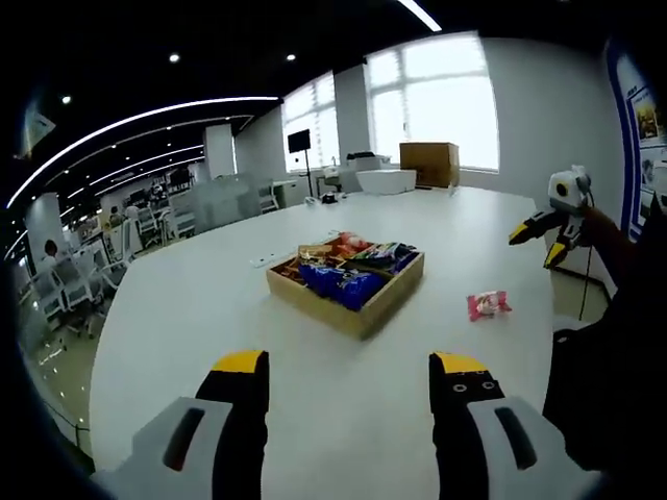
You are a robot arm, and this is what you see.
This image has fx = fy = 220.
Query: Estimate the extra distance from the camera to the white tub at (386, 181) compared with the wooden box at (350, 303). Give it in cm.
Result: 103.4
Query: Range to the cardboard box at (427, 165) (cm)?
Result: 163.9
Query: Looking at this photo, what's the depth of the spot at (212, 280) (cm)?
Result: 43.3
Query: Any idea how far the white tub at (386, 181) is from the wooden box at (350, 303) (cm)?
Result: 117.2
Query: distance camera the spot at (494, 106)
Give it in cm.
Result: 146.7
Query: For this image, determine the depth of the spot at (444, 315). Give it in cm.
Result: 28.4
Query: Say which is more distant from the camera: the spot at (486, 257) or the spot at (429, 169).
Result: spot at (429, 169)
